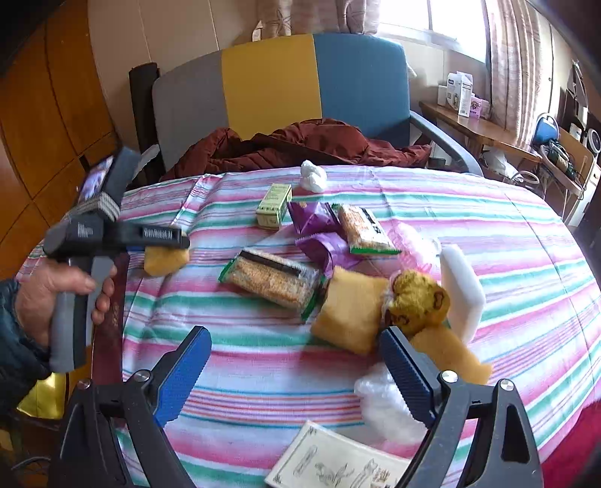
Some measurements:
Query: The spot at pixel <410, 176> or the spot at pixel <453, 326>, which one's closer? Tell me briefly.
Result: It looks like the spot at pixel <453, 326> is nearer.
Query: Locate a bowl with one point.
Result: This photo doesn't show any bowl.
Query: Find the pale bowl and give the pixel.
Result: This image doesn't seem to have a pale bowl in it.
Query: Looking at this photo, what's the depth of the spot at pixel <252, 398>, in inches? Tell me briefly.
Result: Roughly 6.8 inches.
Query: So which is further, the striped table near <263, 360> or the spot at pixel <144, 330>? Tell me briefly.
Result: The spot at pixel <144, 330> is farther.
